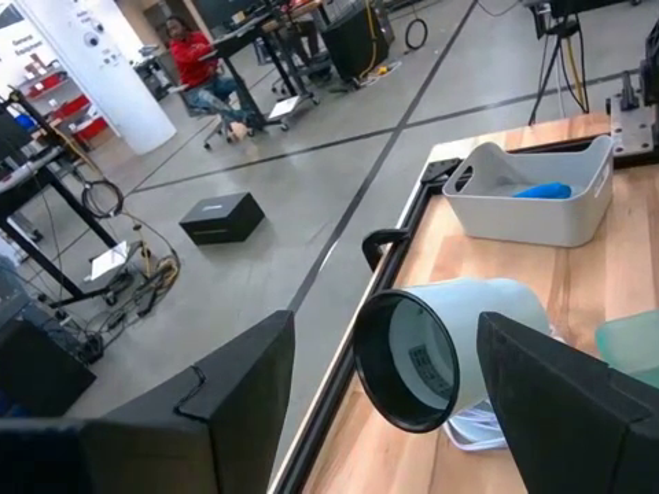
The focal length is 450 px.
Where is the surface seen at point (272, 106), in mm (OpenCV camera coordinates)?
(-558, -1389, 4426)

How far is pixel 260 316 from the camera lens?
2.218 metres

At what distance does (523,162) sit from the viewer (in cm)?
65.0

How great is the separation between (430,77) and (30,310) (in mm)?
3194

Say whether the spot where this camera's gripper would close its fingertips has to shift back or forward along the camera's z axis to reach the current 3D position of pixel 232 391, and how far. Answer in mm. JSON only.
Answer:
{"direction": "back", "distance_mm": 42}

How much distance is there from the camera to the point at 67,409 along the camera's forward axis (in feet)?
7.599

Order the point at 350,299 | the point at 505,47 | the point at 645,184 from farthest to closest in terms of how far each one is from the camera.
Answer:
the point at 505,47 > the point at 350,299 > the point at 645,184

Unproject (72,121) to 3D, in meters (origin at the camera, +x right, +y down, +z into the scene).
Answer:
(-2.803, -1.369, 4.929)

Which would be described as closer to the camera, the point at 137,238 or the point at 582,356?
the point at 582,356

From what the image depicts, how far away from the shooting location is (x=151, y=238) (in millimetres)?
3580

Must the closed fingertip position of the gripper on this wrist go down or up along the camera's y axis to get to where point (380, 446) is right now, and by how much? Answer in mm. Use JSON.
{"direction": "down", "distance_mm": 188}

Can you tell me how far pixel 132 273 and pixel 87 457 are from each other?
11.161ft

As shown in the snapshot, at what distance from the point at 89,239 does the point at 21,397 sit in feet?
6.375

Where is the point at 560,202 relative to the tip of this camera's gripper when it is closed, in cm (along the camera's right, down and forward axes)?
(25.0, -7.1, 38.8)

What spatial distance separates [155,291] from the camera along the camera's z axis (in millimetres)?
2907

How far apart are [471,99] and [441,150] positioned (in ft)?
7.735

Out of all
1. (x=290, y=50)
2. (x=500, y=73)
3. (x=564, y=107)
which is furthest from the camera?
(x=290, y=50)

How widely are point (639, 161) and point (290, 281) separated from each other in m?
1.860

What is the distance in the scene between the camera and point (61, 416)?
2283 millimetres

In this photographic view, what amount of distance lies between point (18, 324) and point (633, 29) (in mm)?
3910

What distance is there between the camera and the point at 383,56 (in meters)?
4.202

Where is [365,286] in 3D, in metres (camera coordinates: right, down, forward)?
(0.168, 0.179, 2.029)

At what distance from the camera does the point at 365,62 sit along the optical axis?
4.057 m

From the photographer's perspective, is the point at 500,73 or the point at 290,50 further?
the point at 290,50

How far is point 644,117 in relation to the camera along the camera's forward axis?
0.634m

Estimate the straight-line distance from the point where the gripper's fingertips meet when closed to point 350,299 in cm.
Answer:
190.5
